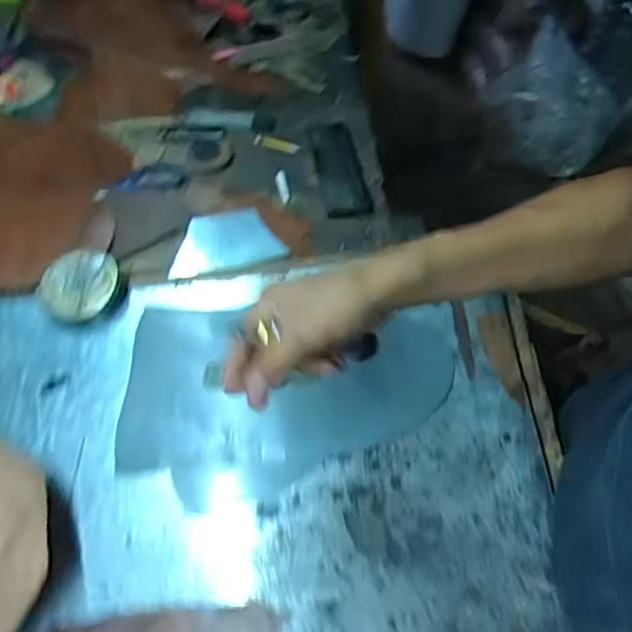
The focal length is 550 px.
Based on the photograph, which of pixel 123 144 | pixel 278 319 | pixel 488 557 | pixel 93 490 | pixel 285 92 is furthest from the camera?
pixel 285 92

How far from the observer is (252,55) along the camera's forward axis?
0.846 metres

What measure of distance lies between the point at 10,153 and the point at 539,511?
74.0cm

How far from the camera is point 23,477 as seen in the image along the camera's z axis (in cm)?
48.4

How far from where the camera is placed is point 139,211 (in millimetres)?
641

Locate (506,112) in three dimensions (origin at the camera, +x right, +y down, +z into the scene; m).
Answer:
(0.590, -0.628, 1.646)

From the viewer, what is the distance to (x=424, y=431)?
50.4 cm

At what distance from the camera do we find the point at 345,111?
0.739 m

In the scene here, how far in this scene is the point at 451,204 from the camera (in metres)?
1.916

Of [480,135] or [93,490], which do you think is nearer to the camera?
[93,490]

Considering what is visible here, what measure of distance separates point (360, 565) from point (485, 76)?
189.9 centimetres

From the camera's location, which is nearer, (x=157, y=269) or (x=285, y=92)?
(x=157, y=269)

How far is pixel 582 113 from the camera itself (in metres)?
1.505

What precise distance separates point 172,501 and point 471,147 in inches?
62.60

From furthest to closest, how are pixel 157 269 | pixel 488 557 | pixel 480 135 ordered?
pixel 480 135 → pixel 157 269 → pixel 488 557

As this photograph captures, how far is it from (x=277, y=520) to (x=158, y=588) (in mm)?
105

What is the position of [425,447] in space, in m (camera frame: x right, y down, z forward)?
(0.101, 0.119, 0.492)

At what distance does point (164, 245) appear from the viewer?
65.6cm

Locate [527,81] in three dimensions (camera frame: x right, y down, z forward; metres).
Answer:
(0.630, -0.697, 1.577)

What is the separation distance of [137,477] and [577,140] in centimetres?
156.4

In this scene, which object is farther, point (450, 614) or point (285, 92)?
point (285, 92)

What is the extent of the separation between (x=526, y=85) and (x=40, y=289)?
4.916 feet

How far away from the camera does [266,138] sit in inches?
28.00
